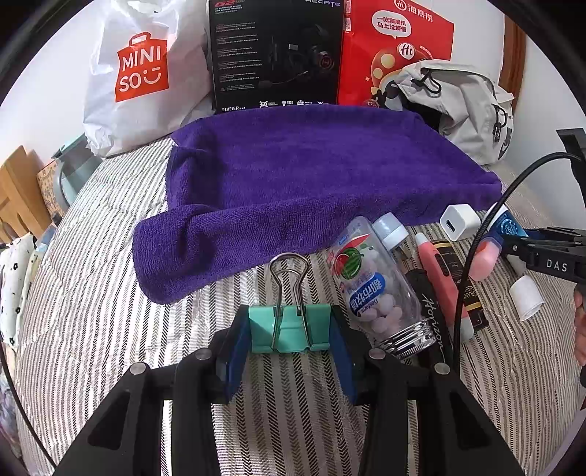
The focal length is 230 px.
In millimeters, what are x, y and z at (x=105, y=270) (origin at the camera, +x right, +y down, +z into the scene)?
(-157, 14, 144)

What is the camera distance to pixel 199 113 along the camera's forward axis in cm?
29.8

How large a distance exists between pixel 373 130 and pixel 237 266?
11.33 inches

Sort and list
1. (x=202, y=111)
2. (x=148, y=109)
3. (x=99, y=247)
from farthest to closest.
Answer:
1. (x=202, y=111)
2. (x=148, y=109)
3. (x=99, y=247)

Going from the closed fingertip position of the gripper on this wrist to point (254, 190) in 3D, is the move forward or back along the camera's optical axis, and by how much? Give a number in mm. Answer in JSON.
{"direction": "forward", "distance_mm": 58}

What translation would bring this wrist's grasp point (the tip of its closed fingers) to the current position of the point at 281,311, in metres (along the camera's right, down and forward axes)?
(-0.004, -0.006, -0.021)

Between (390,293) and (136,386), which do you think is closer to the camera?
(136,386)

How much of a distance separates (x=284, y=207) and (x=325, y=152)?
0.14m

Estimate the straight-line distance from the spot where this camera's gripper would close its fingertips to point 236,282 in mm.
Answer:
38

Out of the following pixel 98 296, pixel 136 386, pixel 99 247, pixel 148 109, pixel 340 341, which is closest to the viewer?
pixel 136 386

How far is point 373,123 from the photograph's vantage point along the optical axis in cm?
28.4

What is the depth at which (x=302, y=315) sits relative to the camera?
0.11 metres

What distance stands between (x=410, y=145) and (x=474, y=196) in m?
0.14

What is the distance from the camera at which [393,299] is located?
0.10 meters

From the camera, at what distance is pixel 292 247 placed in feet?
0.48

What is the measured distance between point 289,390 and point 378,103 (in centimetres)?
42.6

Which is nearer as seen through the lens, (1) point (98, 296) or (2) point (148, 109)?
(1) point (98, 296)

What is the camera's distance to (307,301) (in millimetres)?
132

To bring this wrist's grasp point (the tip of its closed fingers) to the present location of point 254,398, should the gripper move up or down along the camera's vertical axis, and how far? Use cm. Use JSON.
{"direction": "down", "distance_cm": 3.9}

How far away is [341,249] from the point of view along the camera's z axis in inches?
5.03

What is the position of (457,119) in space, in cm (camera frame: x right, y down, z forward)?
(26.3, -21.1, 23.0)

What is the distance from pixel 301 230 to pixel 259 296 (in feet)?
0.16

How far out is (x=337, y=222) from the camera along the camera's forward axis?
14.2 centimetres

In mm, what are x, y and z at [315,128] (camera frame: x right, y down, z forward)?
(36, -171, 271)

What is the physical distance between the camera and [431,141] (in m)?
0.26

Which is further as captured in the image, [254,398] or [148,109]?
[148,109]

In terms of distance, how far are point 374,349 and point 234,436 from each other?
82 mm
